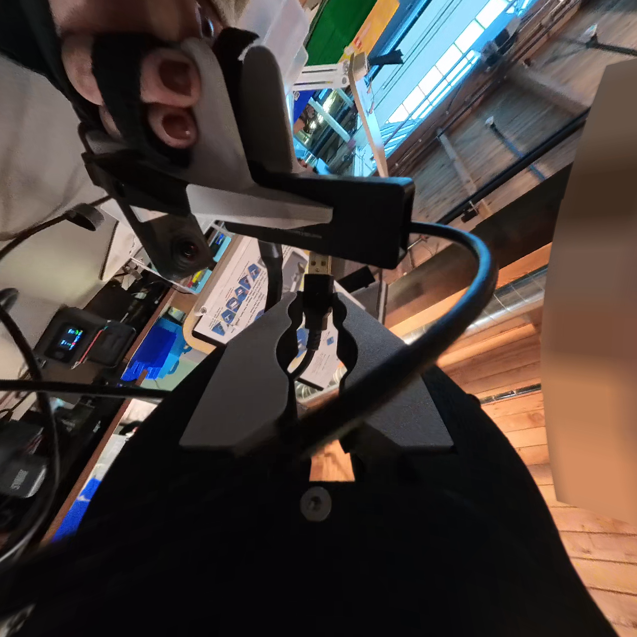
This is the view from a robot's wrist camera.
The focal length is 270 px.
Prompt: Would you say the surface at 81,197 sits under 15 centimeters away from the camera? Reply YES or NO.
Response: NO

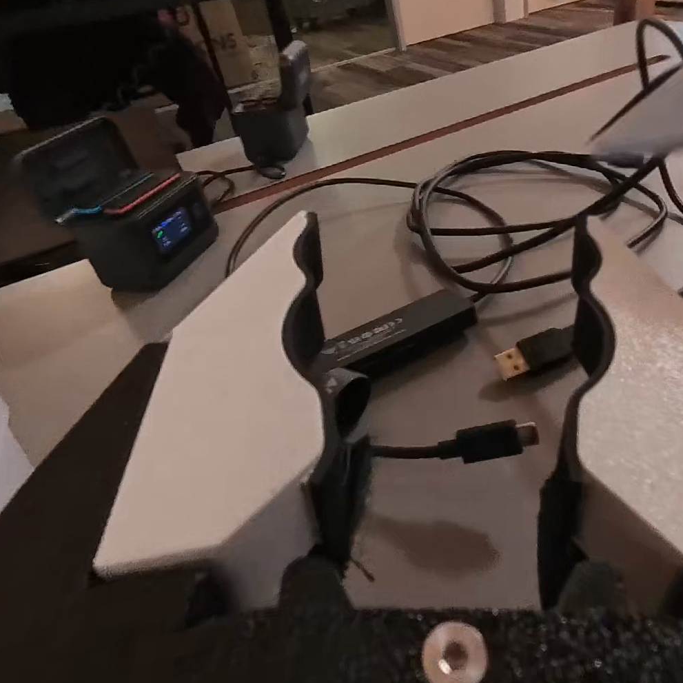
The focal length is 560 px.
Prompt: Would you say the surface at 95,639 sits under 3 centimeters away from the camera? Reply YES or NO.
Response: NO

